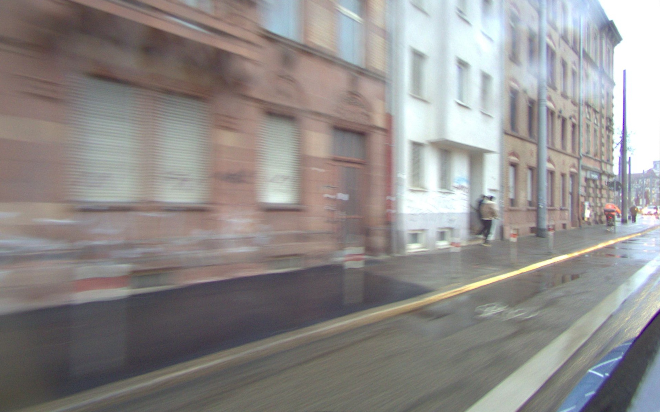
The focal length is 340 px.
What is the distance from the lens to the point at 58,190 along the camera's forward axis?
16.0 ft

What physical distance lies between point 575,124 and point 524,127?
924cm

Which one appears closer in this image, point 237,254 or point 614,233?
point 237,254

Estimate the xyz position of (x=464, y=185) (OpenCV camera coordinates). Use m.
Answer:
(5.05, -0.60, 12.45)

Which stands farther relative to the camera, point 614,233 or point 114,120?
point 614,233

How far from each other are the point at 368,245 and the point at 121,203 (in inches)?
237

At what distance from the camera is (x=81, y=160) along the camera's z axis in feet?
17.3

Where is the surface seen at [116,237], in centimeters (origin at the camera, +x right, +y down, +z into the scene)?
(-331, 54, 539)

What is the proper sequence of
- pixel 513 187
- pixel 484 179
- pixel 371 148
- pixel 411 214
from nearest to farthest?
pixel 371 148 → pixel 411 214 → pixel 484 179 → pixel 513 187

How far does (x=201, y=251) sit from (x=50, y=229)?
217cm

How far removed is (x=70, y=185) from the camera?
16.5ft

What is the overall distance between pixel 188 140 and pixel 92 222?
2.06 meters

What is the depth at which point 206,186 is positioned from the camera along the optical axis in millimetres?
6479

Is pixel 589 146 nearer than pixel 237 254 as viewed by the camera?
No

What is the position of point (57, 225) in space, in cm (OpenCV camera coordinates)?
(-383, 31, 488)

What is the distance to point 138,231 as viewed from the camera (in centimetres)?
559

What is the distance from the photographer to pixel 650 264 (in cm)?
910

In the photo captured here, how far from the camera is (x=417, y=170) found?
10.8m

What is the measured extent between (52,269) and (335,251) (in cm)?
573

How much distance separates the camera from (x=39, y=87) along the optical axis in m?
4.66

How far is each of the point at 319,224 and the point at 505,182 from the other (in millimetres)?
10320

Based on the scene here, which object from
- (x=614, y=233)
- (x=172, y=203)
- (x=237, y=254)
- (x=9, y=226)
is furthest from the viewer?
(x=614, y=233)

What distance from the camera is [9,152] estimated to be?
14.9ft
